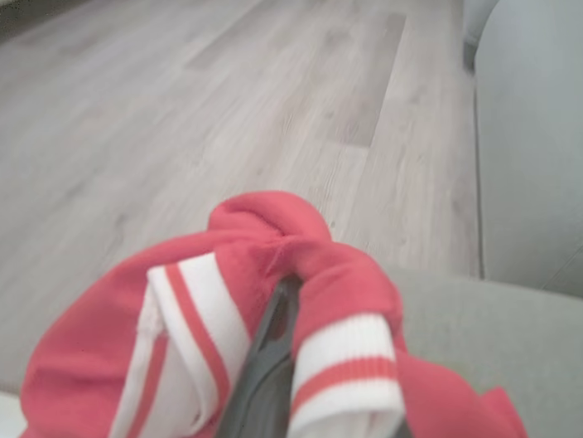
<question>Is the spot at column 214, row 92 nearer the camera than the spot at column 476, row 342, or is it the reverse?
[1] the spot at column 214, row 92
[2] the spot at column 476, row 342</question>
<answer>[2] the spot at column 476, row 342</answer>
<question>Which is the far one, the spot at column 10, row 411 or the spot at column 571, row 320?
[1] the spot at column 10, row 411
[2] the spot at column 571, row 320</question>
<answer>[1] the spot at column 10, row 411</answer>
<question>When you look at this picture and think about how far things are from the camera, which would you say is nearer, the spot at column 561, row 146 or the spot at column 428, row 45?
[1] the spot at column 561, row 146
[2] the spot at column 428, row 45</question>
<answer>[1] the spot at column 561, row 146</answer>
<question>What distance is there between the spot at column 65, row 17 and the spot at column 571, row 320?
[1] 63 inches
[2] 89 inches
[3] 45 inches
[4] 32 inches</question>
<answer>[2] 89 inches</answer>
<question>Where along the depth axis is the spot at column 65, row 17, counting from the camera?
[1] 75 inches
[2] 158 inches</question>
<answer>[1] 75 inches</answer>
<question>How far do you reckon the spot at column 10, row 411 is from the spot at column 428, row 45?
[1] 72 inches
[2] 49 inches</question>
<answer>[1] 72 inches</answer>
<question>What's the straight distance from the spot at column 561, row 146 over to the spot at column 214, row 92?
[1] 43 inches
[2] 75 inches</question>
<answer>[1] 43 inches</answer>
